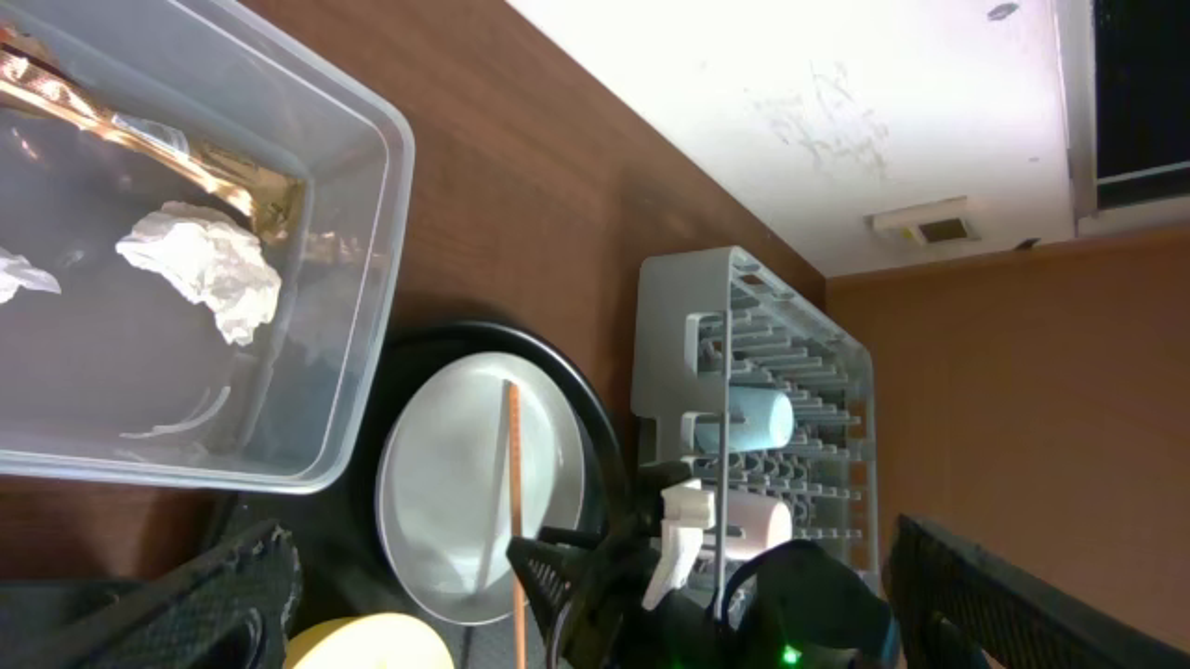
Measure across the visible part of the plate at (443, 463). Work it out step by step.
Real size ≈ 18.3 cm
Edges: (402, 582), (554, 382)
Size in the image = sqrt((554 - 402)^2 + (582 - 382)^2) = 251 px
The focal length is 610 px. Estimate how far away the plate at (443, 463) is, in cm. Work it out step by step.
Distance from the camera = focal length * real size / size in the image = 610 * 18.3 / 251 = 44.5 cm
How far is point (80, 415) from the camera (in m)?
0.27
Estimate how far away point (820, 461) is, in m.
0.83
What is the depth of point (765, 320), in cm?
72.3
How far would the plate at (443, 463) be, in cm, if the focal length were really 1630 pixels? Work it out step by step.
Distance from the camera = focal length * real size / size in the image = 1630 * 18.3 / 251 = 118.8 cm
